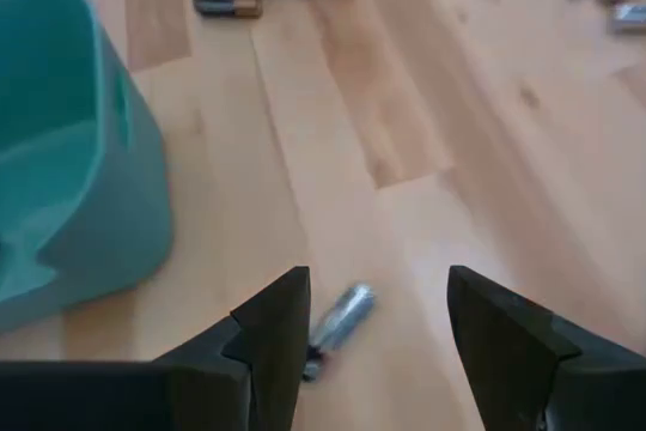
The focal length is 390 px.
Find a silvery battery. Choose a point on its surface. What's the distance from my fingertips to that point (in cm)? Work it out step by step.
Where the fingertips would meet: pixel (379, 283), depth ≈ 10.9 cm
Silvery battery: pixel (341, 317), depth ≈ 17.4 cm
Ahead = object depth - fingertip depth = 17.4 - 10.9 = 6.5 cm
Right of the fingertips ≈ -1.1 cm
Down from the fingertips ≈ 2.7 cm
Distance = √(ahead² + right² + down²) = √(6.5² + (-1.1)² + 2.7²) = 7.1 cm
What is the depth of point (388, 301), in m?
0.181
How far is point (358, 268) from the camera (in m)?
0.189
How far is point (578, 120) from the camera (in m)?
0.208
